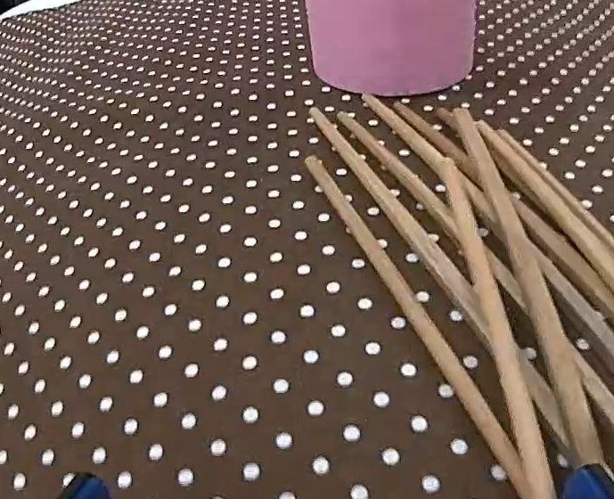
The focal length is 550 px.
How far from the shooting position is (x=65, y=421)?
140 millimetres

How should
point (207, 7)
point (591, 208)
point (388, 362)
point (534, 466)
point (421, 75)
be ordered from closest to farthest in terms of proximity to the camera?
1. point (534, 466)
2. point (388, 362)
3. point (591, 208)
4. point (421, 75)
5. point (207, 7)

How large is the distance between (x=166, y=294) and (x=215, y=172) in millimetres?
62

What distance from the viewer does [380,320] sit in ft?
0.499

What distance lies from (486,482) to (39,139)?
257 millimetres

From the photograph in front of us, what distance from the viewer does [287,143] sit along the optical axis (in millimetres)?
221

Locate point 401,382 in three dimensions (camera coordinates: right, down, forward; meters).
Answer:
(0.024, 0.034, 0.137)

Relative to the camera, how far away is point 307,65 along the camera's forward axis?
0.271 m

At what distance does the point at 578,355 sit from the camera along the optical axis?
0.424ft

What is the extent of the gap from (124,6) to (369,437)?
0.410m

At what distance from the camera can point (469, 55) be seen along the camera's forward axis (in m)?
0.236

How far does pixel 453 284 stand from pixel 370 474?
61 mm

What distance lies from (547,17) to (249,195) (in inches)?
9.18

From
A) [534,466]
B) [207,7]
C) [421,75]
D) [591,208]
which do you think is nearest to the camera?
[534,466]

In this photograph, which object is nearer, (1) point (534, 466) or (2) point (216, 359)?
(1) point (534, 466)

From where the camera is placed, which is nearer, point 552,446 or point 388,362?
point 552,446

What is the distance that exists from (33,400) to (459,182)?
0.156 m

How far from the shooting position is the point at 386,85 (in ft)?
0.767

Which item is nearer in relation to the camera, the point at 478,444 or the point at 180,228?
the point at 478,444

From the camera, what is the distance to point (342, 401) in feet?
0.443

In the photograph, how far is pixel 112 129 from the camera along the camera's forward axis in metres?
0.253

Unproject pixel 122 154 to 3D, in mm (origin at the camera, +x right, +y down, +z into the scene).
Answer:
(-82, -44, 234)

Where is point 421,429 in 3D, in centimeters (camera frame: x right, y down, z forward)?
(2.8, 4.4, 12.8)
